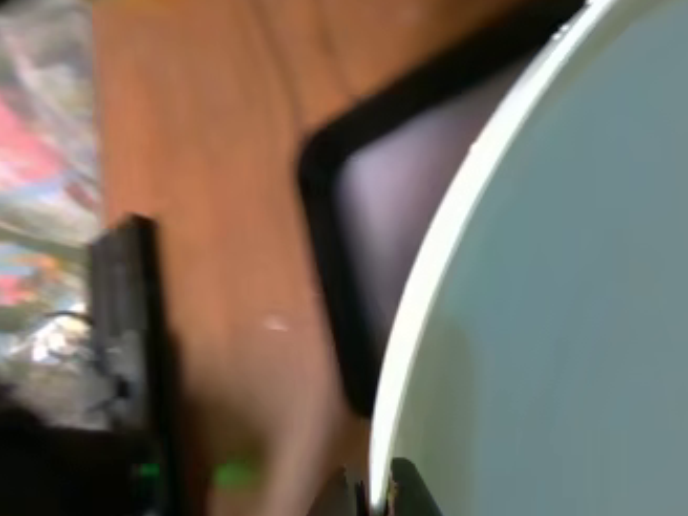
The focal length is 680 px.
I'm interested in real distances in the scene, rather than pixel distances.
point-to-point distance pixel (340, 164)–pixel (359, 370): 14 centimeters
line length pixel (611, 412) to pixel (206, 328): 38 centimeters
pixel (347, 445) range from camera: 39 centimeters
pixel (611, 412) depth: 13 centimeters
sensor-to-pixel (340, 164) distance: 44 centimeters
depth difference (pixel (206, 328) farther than pixel (359, 370)): 9 centimeters
deeper object, pixel (441, 196) vs pixel (483, 422): pixel (441, 196)
